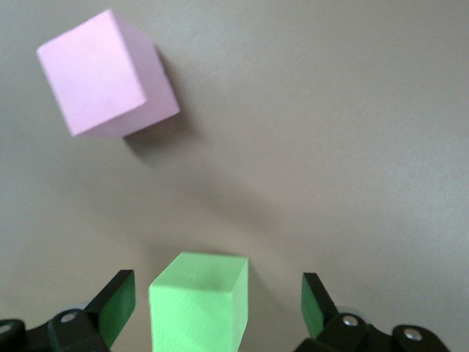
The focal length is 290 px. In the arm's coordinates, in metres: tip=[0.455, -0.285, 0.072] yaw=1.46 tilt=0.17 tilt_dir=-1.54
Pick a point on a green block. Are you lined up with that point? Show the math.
Green block: pixel (199, 301)
Where the gripper would land: (240, 241)
Gap right in the image ≈ -0.020 m
Gap up in the image ≈ -0.024 m
Image right, in the arm's axes = (cos(yaw), sin(yaw)) = (cos(1.46), sin(1.46)) = (0.111, 0.994)
Image up, in the arm's axes = (-sin(yaw), cos(yaw)) = (-0.994, 0.111)
Move = gap right * image right + gap up * image up = -0.020 * (0.111, 0.994) + (-0.024) * (-0.994, 0.111) = (0.022, -0.023) m
Goal = tip + move = (0.455, -0.285) + (0.022, -0.023) = (0.477, -0.308) m
Distance to move = sqrt(0.022^2 + (-0.023)^2) = 0.032 m
Lined up (within 0.02 m)? 0.032 >= 0.02, so no
